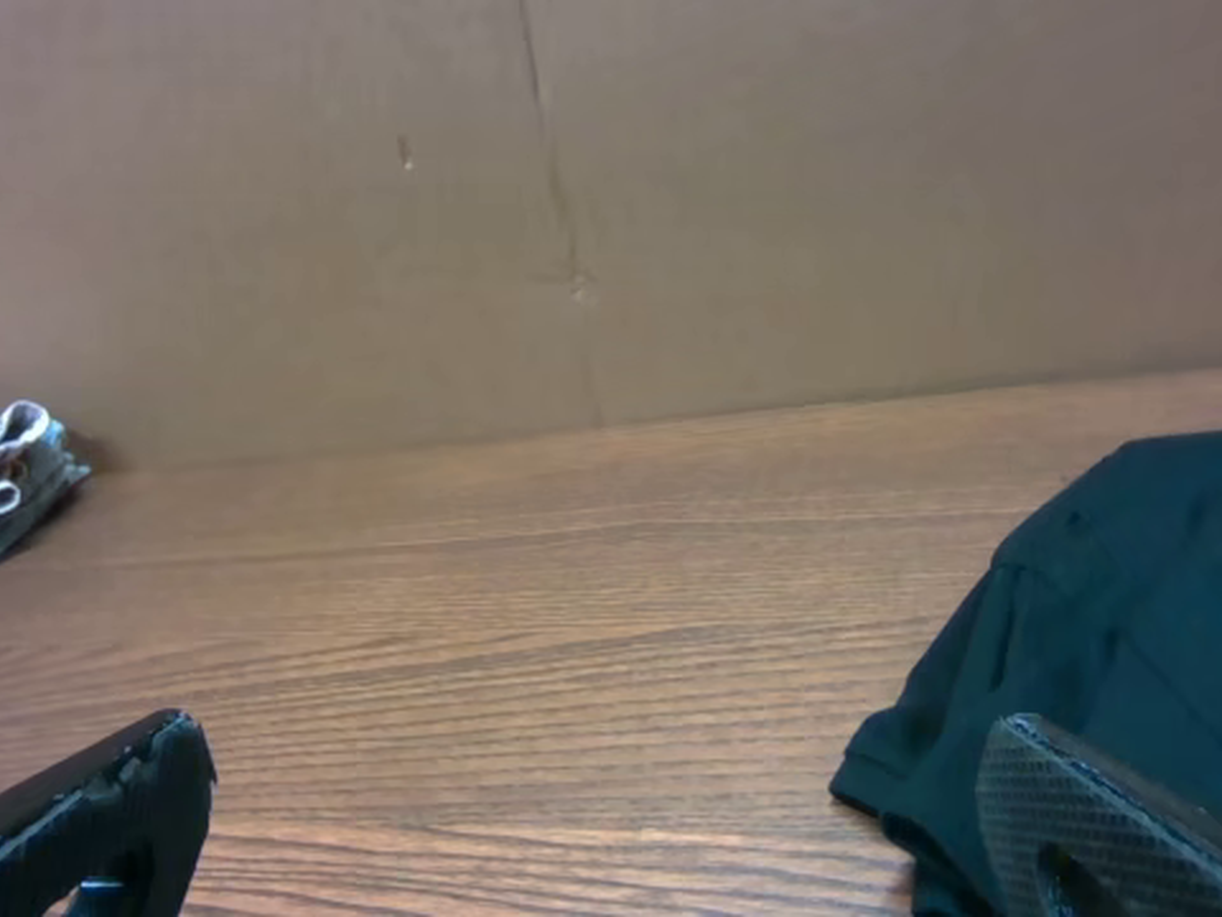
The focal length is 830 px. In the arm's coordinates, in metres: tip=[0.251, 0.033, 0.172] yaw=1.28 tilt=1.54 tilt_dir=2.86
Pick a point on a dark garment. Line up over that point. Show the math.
Dark garment: at (1187, 615)
Where the gripper would land: below the picture
Error right in the picture ≈ 0.203 m
Error up in the picture ≈ 0.190 m
Picture right, in the arm's axes = (cos(yaw), sin(yaw)) = (cos(1.28), sin(1.28)) = (0.287, 0.958)
Picture up, in the arm's axes = (-sin(yaw), cos(yaw)) = (-0.958, 0.287)
Move = error right · picture right + error up · picture up = 0.203 · (0.287, 0.958) + 0.190 · (-0.958, 0.287) = (-0.124, 0.249) m
Goal = tip + move = (0.251, 0.033) + (-0.124, 0.249) = (0.127, 0.282) m
Distance to move = √((-0.124)² + 0.249²) = 0.278 m
Lined up before the move (within 0.02 m)? 0.278 ≥ 0.02, so no
